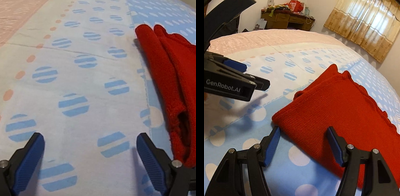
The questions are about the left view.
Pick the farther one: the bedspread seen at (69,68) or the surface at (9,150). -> bedspread seen at (69,68)
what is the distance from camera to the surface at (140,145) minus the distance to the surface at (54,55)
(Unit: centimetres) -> -7.5
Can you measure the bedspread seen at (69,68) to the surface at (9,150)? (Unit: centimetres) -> 11.8
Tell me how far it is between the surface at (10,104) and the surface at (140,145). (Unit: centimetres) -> 12.8
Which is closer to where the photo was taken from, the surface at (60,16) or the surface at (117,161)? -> surface at (117,161)
